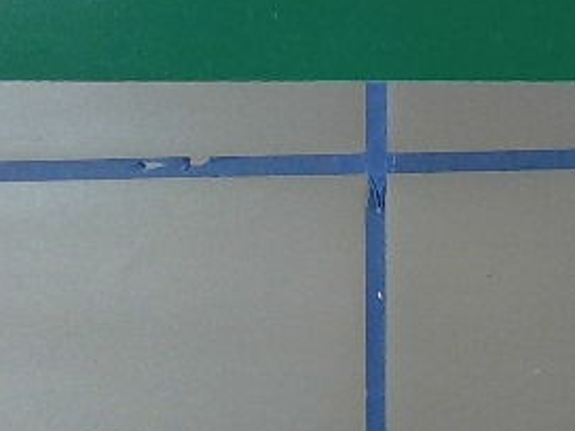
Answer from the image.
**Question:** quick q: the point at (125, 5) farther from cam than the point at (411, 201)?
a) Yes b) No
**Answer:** b)

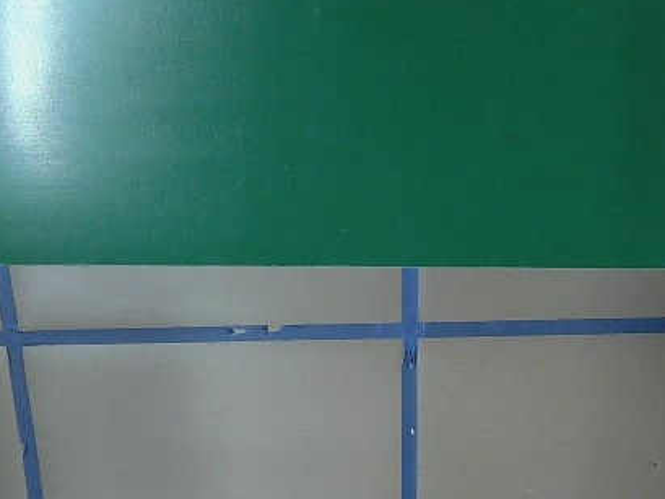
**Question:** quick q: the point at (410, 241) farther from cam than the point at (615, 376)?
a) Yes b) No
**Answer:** b)

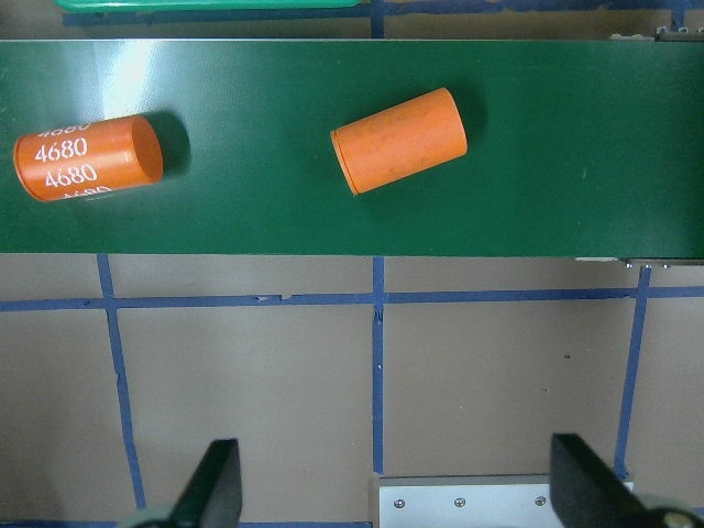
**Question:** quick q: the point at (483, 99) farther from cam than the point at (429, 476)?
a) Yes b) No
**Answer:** b)

